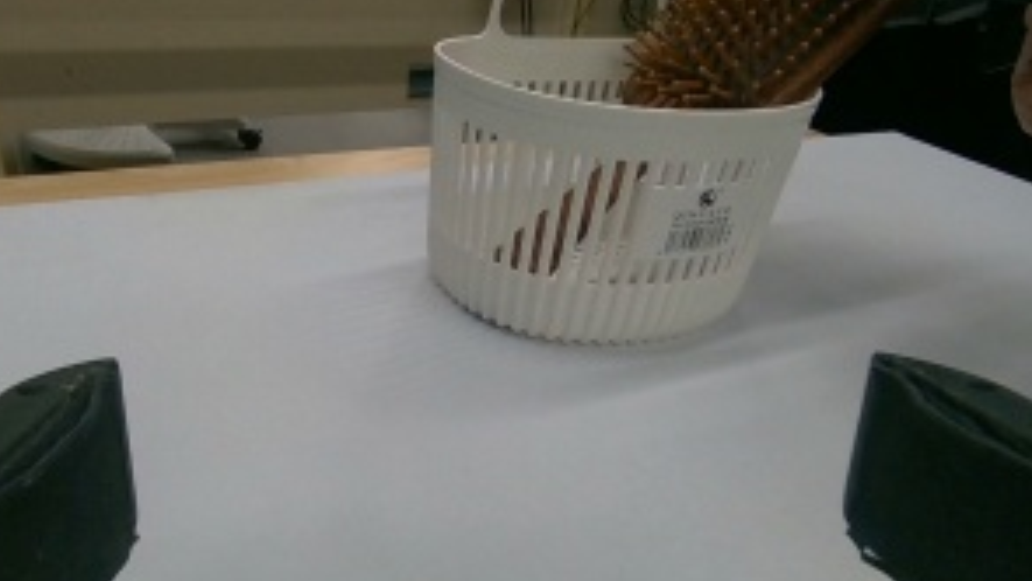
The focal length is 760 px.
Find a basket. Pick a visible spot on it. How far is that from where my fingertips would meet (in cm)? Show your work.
Where the fingertips would meet: at (474, 389), depth ≈ 11.4 cm
Basket: at (603, 201), depth ≈ 27.6 cm
Ahead = object depth - fingertip depth = 27.6 - 11.4 = 16.2 cm
Right of the fingertips ≈ 6.1 cm
Down from the fingertips ≈ -5.8 cm
Total distance = sqrt(ahead^2 + right^2 + down^2) = sqrt(16.2^2 + 6.1^2 + (-5.8)^2) = 18.3 cm
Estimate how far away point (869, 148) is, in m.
0.586
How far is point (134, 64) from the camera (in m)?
1.340
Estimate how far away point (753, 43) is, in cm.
31.1
